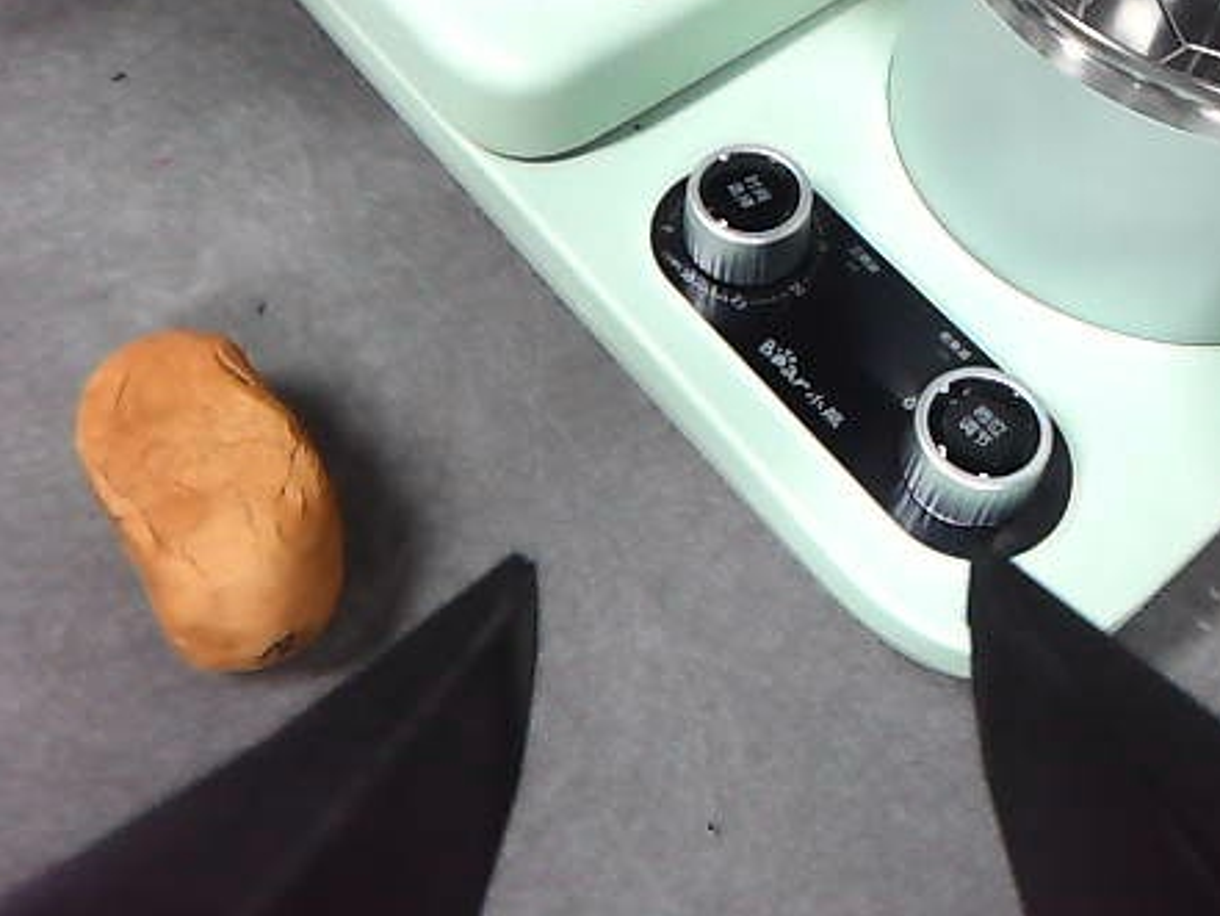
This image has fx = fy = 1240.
End to end, the potato spans about nine centimetres.
Looking through the camera, the steamer is about twenty-nine centimetres away.
